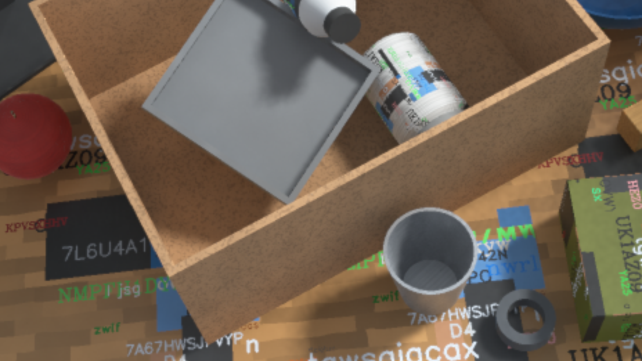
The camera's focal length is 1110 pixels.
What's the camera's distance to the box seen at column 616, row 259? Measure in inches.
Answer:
About 36.5 in.
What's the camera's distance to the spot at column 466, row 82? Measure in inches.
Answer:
About 42.9 in.
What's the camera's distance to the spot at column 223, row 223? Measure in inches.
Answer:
About 41.1 in.
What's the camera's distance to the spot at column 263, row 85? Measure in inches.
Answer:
About 39.7 in.
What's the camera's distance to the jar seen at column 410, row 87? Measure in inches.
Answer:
About 39.7 in.
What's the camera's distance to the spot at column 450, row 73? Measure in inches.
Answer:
About 43.1 in.
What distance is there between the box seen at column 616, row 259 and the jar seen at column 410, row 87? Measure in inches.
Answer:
About 9.3 in.
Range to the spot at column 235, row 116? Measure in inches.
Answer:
About 39.4 in.
